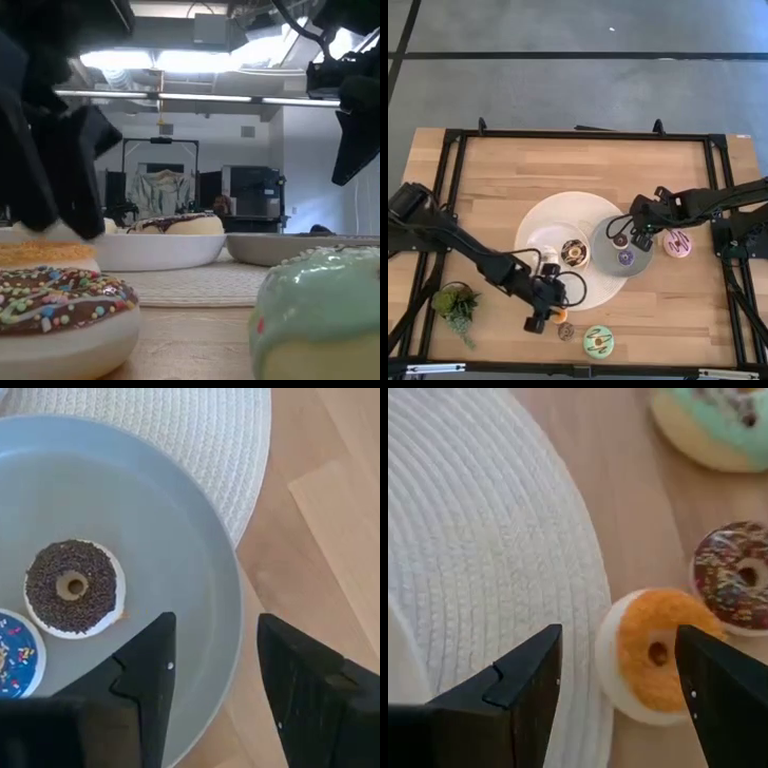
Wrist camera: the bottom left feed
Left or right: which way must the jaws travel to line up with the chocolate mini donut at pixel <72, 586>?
It's left for the chocolate mini donut at pixel <72, 586>.
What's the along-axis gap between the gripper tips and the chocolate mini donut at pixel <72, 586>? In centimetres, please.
About 6.2 centimetres.
